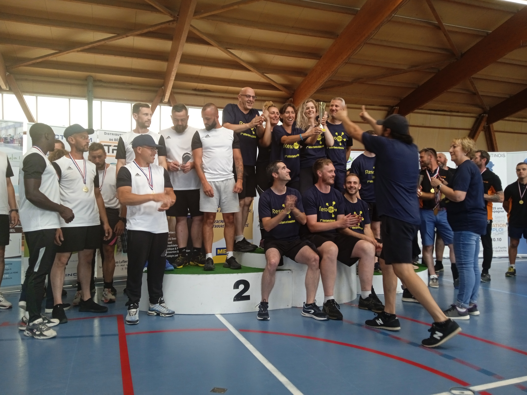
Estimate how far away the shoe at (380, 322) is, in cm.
368.3
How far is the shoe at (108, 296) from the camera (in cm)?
466.8
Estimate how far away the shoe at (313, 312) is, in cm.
404.0
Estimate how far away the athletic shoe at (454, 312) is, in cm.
399.6
